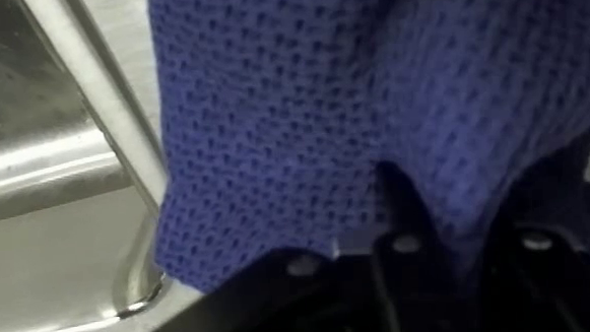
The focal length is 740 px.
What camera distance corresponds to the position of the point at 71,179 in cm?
41.8

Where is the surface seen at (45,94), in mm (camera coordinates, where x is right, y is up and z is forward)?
(-138, 39, 408)

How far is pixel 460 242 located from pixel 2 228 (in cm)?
35.5

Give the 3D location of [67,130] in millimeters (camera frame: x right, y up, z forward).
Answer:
(-128, 20, 416)

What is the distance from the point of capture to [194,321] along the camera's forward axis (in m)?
0.11

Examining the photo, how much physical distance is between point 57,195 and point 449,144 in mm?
332

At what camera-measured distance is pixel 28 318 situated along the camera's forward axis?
0.35m

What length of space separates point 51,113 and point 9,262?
0.08 m

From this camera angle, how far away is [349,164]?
0.16 m

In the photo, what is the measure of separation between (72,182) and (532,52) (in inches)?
13.09

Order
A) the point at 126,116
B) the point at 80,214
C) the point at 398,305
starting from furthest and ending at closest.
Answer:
the point at 80,214, the point at 126,116, the point at 398,305

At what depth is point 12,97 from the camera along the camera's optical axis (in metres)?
0.42

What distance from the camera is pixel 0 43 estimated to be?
396 mm

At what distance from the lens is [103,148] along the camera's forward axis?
411mm

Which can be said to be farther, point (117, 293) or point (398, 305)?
point (117, 293)

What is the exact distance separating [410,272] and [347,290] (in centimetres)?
1.3

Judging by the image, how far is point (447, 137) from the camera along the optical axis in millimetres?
133

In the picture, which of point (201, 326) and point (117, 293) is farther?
point (117, 293)

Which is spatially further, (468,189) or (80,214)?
(80,214)

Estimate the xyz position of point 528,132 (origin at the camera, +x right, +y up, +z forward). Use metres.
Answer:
(0.041, 0.006, 0.131)

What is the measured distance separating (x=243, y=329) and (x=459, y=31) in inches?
2.61

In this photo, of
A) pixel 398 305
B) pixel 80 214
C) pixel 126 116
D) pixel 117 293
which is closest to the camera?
pixel 398 305

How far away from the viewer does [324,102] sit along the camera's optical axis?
0.497ft
